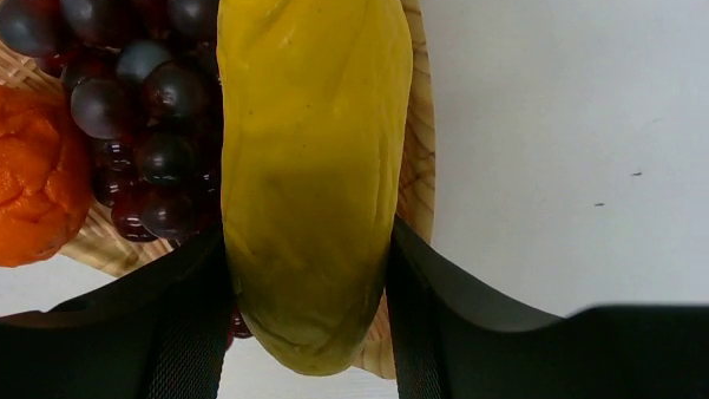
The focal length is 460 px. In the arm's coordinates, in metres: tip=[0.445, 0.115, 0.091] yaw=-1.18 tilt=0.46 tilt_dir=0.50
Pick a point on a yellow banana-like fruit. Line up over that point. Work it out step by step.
Yellow banana-like fruit: at (308, 115)
Spot straight below the gripper: (312, 220)
Offset right in the image ≈ 0.003 m
Offset up in the image ≈ 0.047 m
Image right, in the arm's axes = (cos(yaw), sin(yaw)) = (cos(-1.18), sin(-1.18)) = (0.381, -0.925)
Image up, in the arm's axes = (-sin(yaw), cos(yaw)) = (0.925, 0.381)
Move = offset right × image right + offset up × image up = 0.003 × (0.381, -0.925) + 0.047 × (0.925, 0.381) = (0.045, 0.015) m
New position = tip + move = (0.445, 0.115) + (0.045, 0.015) = (0.490, 0.130) m
Length of the move = √(0.045² + 0.015²) = 0.047 m
Lined up before moving (within 0.02 m)? 0.047 ≥ 0.02, so no
